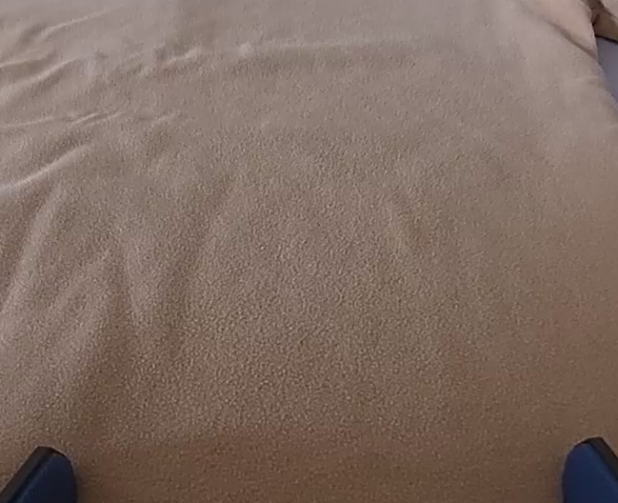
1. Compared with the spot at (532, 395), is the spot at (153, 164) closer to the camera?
no
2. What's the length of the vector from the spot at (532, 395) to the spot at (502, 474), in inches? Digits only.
0.8
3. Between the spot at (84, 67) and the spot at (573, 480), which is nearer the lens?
spot at (573, 480)
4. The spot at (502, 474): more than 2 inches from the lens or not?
yes
